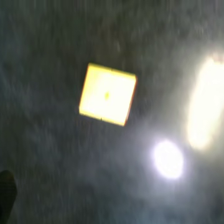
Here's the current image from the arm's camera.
Straight-line range from the fingertips to the cube at x=107, y=94: 12.6 cm.
